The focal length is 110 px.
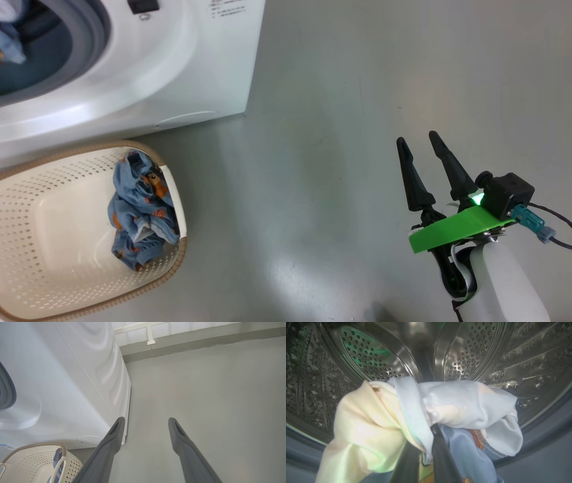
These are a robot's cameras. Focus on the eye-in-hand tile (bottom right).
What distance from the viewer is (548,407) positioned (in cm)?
21.6
